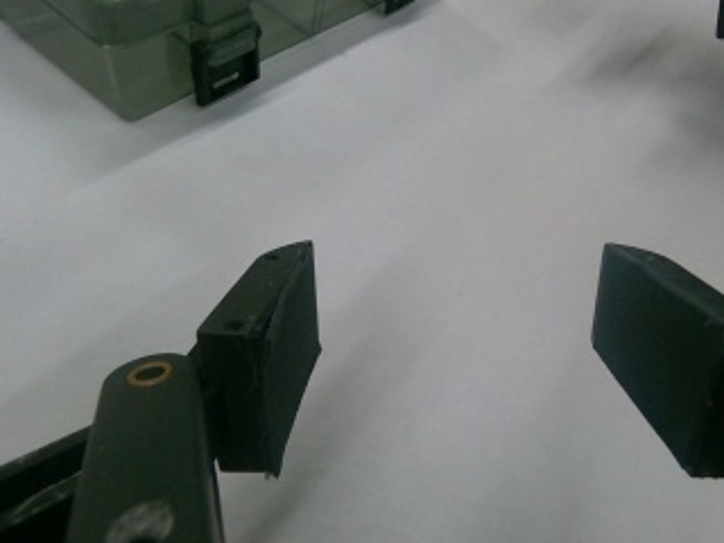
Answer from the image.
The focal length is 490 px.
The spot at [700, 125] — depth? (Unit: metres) 0.267 m.
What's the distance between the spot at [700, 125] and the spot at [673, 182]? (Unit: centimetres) 6.6 cm.
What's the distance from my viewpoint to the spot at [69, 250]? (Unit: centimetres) 15.0 cm.
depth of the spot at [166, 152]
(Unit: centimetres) 17.6 cm.
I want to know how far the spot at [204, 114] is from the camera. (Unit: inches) 7.4 in.
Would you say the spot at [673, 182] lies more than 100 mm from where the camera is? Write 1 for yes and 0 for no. 1
